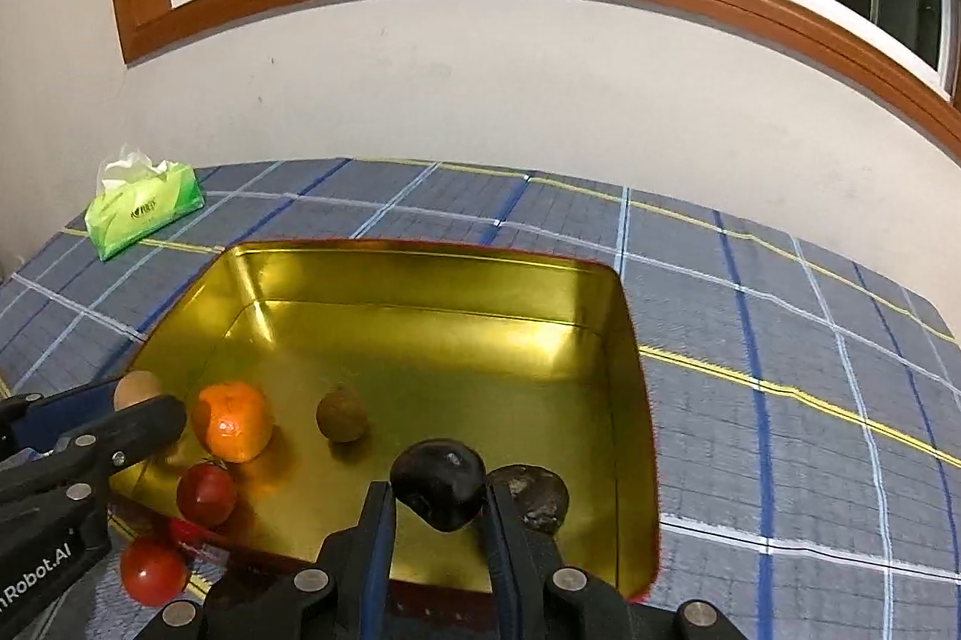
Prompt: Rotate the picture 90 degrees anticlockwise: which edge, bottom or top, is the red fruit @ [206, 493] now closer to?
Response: bottom

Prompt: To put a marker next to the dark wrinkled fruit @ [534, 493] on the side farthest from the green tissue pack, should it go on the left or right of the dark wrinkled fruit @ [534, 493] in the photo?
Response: right

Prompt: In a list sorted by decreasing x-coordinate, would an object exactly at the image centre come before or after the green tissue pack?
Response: before

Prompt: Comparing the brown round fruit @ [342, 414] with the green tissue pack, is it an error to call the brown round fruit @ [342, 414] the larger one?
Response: yes

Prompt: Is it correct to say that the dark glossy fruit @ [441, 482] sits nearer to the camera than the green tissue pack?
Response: yes

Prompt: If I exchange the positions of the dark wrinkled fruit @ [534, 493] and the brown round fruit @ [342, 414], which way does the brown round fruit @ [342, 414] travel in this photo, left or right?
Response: right

